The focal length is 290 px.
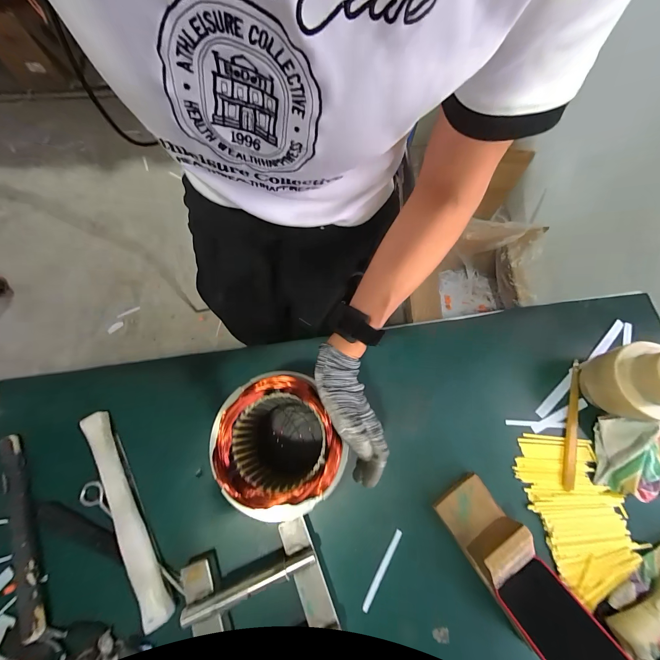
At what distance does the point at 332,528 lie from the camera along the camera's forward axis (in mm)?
425

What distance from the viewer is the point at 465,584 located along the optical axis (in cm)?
41.1

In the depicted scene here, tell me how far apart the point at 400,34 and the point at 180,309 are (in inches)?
52.59

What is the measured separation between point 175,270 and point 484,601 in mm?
1497

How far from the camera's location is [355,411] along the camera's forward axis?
1.003ft

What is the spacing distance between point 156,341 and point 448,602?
123.7 cm

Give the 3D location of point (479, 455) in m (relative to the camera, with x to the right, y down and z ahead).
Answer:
(0.241, 0.201, 0.462)

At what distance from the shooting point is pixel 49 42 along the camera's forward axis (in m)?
1.538

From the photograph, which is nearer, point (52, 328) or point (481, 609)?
point (481, 609)

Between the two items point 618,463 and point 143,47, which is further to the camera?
point 618,463

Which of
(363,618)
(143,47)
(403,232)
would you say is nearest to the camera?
(143,47)

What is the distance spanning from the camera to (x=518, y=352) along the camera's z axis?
1.690ft

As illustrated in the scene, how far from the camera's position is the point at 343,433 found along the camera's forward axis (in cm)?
30.4

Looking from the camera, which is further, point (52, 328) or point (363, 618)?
point (52, 328)

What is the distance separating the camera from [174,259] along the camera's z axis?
1.374m

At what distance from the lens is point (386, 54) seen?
5.67 inches

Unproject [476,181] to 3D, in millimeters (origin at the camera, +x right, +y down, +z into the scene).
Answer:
(136, -137, 265)

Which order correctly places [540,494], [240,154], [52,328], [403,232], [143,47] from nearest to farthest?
[143,47], [240,154], [403,232], [540,494], [52,328]

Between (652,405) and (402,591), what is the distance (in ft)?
1.436

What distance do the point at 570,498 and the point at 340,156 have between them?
0.570 meters

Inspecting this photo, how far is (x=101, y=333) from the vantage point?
1.171 meters

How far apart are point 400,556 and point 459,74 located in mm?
536

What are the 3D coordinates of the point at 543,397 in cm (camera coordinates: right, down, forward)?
(36.5, 11.5, 49.1)
